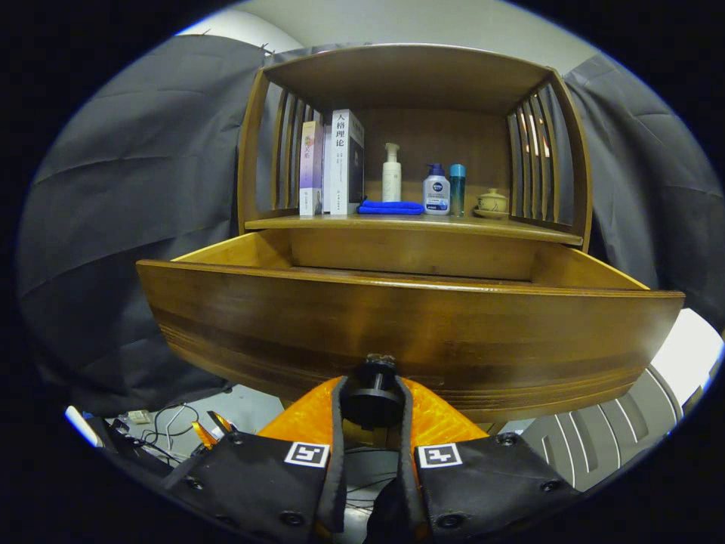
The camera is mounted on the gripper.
How much extra depth does the white pump bottle at (390, 174) have over the wooden drawer at (409, 325) (inches)?
about 15.4 inches
Could you estimate how far the small lidded cup at (492, 201) is from the camera (inches)?
about 19.3 inches
Estimate the real-world distance between the wooden drawer at (409, 325) and the white pump bottle at (390, 174). Report lengths in inches.
about 19.3 inches
Tell me how far it is between the folded blue cloth at (390, 205) and the blue-capped bottle at (436, 191). Report lengths in inches.
about 4.6 inches
Could you work out the distance between pixel (516, 387) and the small lidded cup at (492, 201) (inches)?
about 19.5 inches
